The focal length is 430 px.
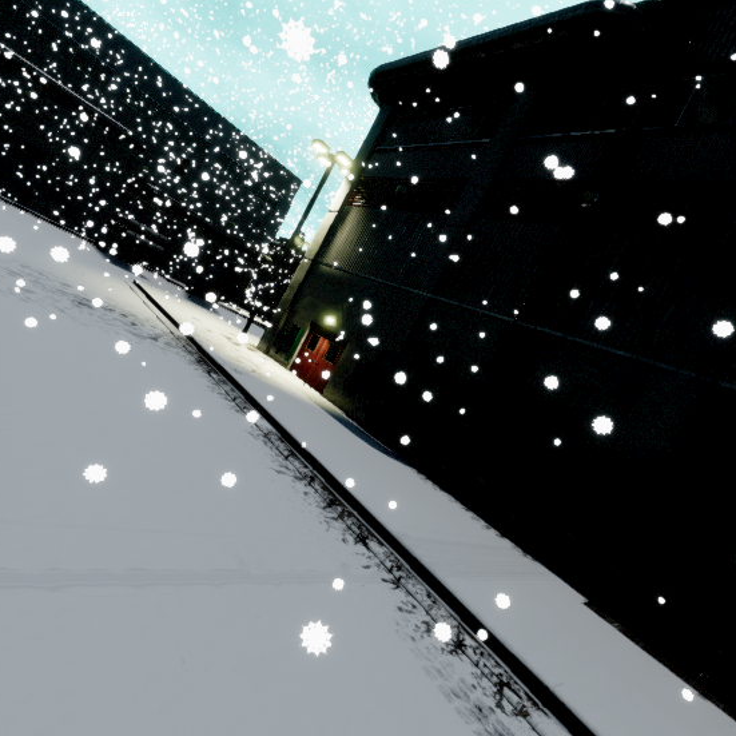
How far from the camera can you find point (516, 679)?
4.63m

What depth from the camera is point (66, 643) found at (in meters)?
2.75

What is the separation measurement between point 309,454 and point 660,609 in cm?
709

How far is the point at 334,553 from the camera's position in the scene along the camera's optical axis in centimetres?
555

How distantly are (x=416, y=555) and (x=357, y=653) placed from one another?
2.28m

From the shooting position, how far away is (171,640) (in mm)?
3119

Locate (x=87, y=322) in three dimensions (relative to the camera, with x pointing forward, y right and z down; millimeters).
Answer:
(10719, -6801, -1103)

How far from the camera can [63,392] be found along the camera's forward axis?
246 inches

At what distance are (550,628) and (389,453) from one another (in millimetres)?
6746

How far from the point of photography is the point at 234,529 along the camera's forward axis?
495 cm

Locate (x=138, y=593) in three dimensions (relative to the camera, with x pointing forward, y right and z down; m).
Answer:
(3.39, -1.78, 1.76)

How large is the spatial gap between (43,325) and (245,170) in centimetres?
3809

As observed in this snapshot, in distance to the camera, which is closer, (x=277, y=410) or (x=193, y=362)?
(x=277, y=410)

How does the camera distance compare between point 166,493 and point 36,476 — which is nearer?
point 36,476

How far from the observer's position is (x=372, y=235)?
17.8 metres

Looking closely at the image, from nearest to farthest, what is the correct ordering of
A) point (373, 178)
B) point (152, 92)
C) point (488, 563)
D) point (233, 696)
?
1. point (233, 696)
2. point (488, 563)
3. point (373, 178)
4. point (152, 92)

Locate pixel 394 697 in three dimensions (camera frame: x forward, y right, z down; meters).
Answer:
(3.61, 0.23, 2.82)

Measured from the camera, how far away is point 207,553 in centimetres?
428

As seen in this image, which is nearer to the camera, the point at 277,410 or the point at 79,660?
the point at 79,660

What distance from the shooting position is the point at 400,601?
5171 millimetres

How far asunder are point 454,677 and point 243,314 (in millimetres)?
40649

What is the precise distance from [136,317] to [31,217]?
24360mm

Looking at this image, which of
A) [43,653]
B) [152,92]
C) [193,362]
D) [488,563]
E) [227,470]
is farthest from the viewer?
[152,92]
